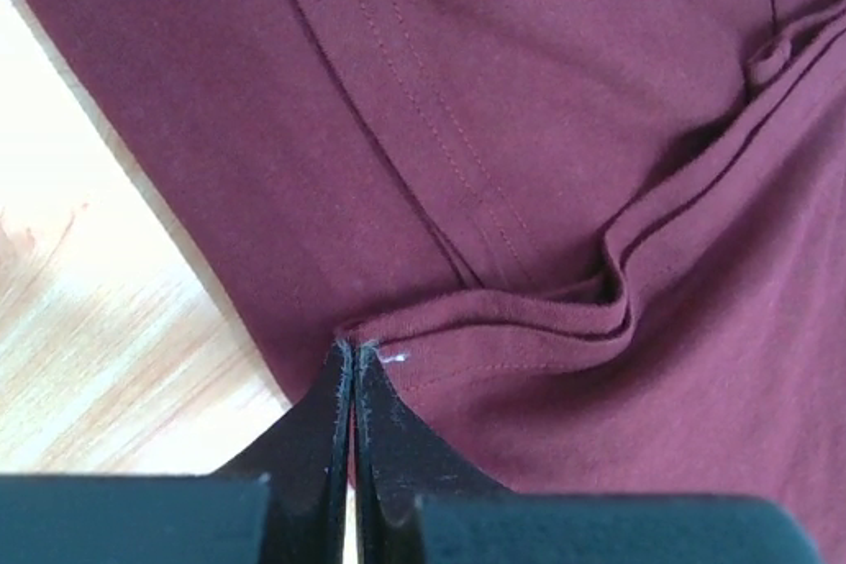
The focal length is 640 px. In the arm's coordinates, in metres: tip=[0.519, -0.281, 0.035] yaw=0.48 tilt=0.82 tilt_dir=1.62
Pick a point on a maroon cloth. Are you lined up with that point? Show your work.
Maroon cloth: at (530, 136)
Going straight down, the gripper lands at: (329, 356)
Offset right in the picture ~ 0.057 m
Offset up in the picture ~ 0.056 m
Picture right, in the arm's axes = (cos(yaw), sin(yaw)) = (cos(0.48), sin(0.48)) = (0.887, 0.462)
Picture up, in the arm's axes = (-sin(yaw), cos(yaw)) = (-0.462, 0.887)
Move = offset right * picture right + offset up * picture up = 0.057 * (0.887, 0.462) + 0.056 * (-0.462, 0.887) = (0.025, 0.076) m
Goal = tip + move = (0.519, -0.281) + (0.025, 0.076) = (0.544, -0.205) m
Distance to move = sqrt(0.025**2 + 0.076**2) = 0.080 m
Lined up (within 0.02 m)? 0.080 >= 0.02, so no
